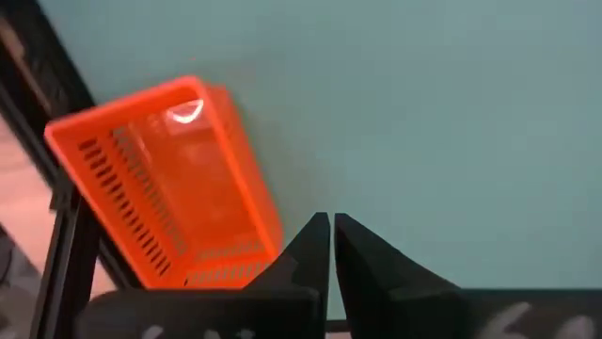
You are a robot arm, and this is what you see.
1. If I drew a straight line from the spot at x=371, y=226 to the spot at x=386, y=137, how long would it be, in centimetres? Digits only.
7.9
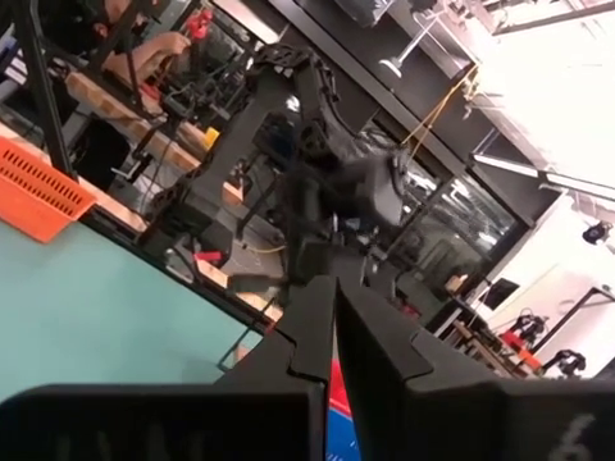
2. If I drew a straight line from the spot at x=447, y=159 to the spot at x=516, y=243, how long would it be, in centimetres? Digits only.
97.7
